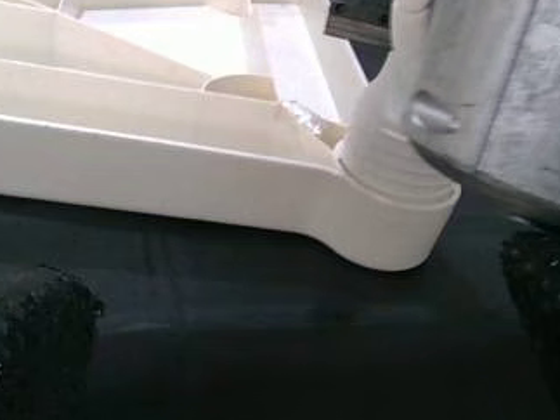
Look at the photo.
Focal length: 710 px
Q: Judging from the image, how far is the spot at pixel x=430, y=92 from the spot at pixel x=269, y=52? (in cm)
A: They're about 29.7 cm apart.
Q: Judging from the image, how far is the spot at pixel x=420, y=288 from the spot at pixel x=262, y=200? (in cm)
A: They're about 6.9 cm apart.
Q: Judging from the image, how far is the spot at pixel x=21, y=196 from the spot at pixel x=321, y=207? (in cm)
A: They're about 10.9 cm apart.
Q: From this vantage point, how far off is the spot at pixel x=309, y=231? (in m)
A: 0.268 m.
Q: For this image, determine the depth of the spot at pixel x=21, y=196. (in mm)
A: Somewhere near 253 mm.
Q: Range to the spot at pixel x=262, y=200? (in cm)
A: Maybe 26.3 cm.
